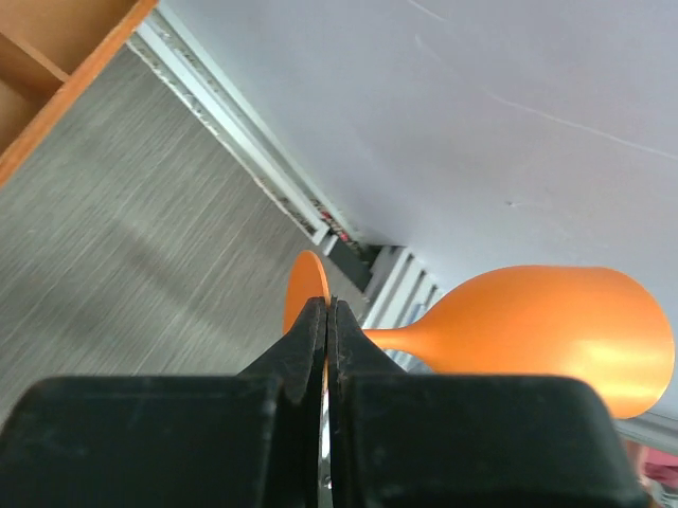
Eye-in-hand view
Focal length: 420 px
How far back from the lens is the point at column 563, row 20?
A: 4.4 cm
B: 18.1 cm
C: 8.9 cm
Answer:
B
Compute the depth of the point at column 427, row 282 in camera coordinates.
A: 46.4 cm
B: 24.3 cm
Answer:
A
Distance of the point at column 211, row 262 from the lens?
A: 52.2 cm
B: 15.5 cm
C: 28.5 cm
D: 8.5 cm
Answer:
C
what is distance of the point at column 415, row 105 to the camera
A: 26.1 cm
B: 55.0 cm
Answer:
A
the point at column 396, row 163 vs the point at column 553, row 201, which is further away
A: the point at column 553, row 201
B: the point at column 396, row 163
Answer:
B
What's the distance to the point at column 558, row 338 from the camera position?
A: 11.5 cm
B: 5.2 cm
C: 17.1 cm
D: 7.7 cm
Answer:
C
